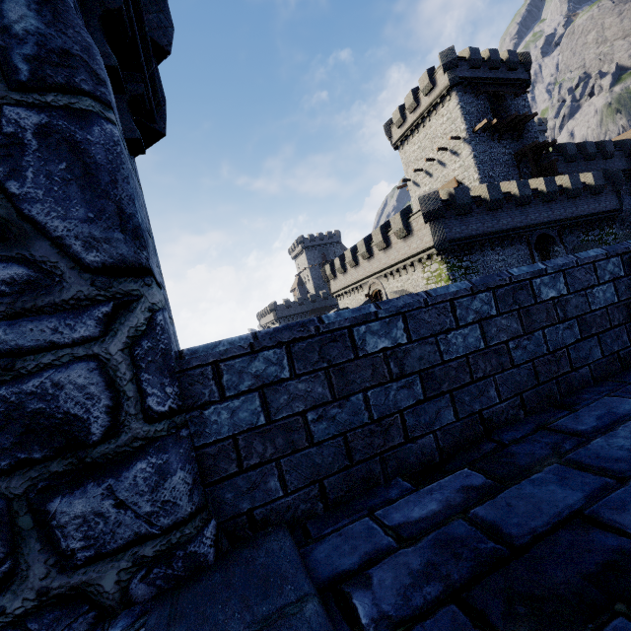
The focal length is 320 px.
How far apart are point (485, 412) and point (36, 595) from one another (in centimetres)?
238

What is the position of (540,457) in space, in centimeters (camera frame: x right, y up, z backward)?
(122, -77, -171)

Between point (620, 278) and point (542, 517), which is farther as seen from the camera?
point (620, 278)

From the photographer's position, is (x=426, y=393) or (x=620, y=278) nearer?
(x=426, y=393)

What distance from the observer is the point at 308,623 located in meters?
1.01

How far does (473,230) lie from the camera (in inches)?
880

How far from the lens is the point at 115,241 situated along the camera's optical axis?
4.64ft

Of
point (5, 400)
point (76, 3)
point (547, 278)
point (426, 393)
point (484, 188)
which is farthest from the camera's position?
point (484, 188)

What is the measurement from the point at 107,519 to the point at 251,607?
2.20ft

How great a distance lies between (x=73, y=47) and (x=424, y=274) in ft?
81.1

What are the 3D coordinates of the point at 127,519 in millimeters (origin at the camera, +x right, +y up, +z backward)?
(-774, -839, -1301)

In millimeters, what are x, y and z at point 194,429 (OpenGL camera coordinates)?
(-581, -548, -1518)

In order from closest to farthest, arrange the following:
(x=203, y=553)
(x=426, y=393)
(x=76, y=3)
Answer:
(x=203, y=553) → (x=426, y=393) → (x=76, y=3)

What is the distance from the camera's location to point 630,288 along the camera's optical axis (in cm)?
270

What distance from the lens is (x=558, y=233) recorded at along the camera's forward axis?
25.8 metres

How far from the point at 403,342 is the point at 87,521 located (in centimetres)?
173

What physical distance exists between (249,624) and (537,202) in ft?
102

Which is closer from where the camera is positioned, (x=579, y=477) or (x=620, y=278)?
(x=579, y=477)

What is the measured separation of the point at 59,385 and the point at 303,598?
123cm

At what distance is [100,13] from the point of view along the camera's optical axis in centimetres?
279

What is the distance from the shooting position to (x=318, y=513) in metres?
1.66

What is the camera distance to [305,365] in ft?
5.65

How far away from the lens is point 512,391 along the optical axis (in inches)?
85.2
